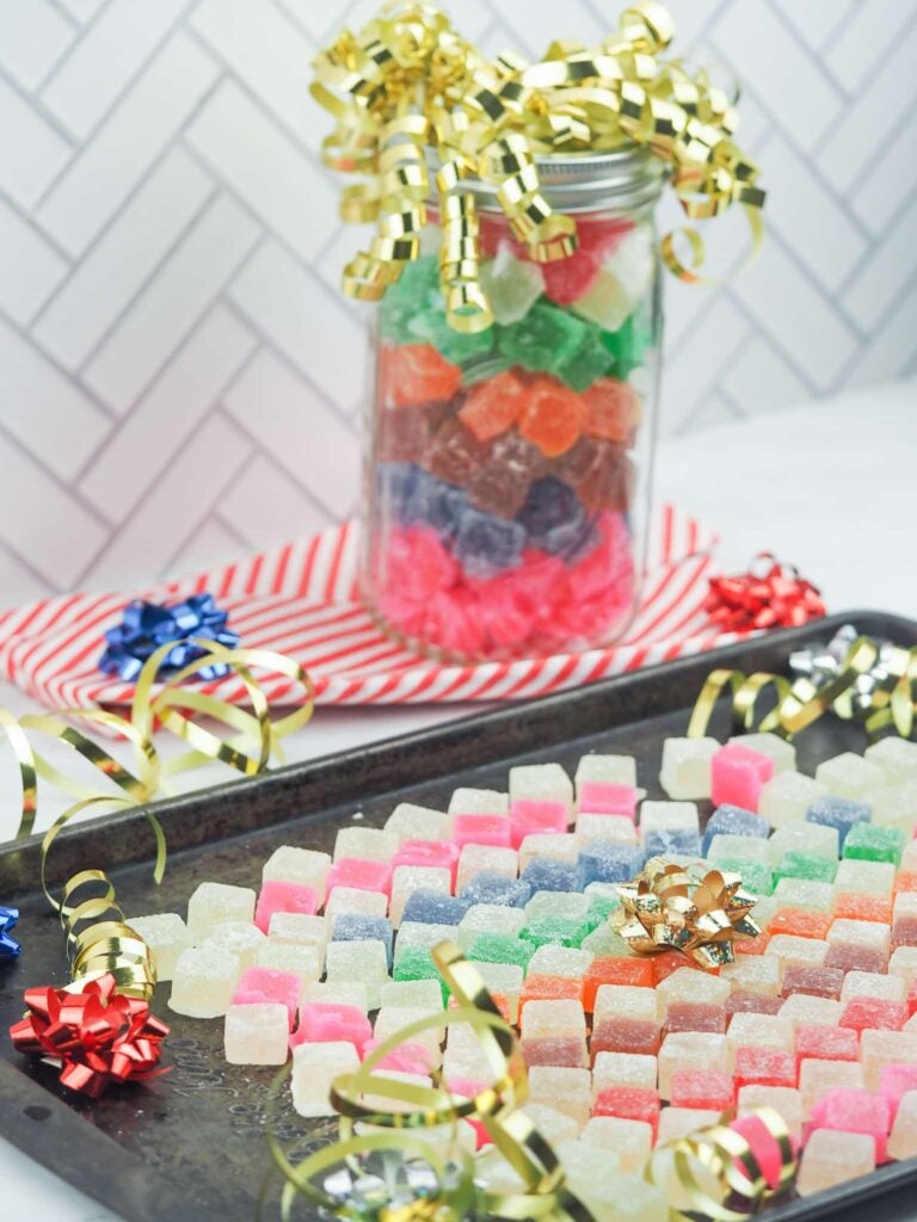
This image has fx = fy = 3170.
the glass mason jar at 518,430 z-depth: 1.022 metres
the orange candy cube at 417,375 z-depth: 1.033 metres
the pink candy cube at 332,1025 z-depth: 0.841 metres
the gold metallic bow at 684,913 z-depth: 0.870 metres
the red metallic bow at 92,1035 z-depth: 0.820 metres
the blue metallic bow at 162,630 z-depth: 1.053 metres
